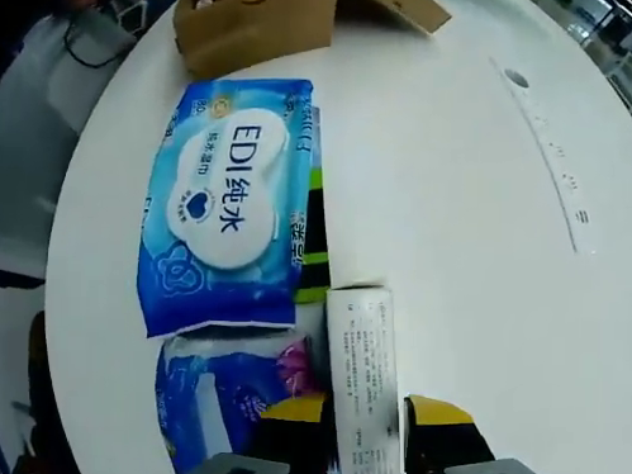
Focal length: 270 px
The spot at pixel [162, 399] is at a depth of 9.9 cm.
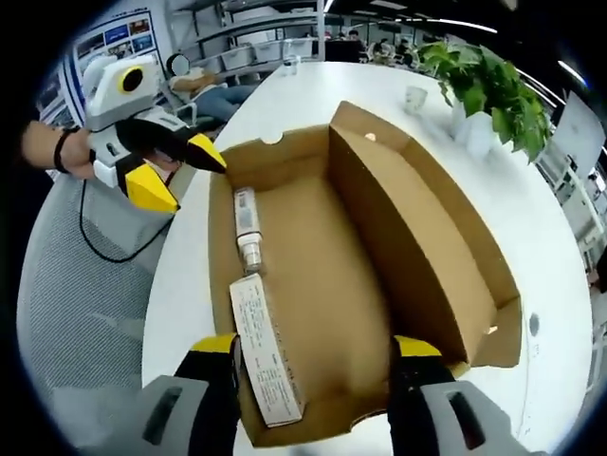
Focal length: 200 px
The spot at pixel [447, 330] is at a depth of 11.2 cm.
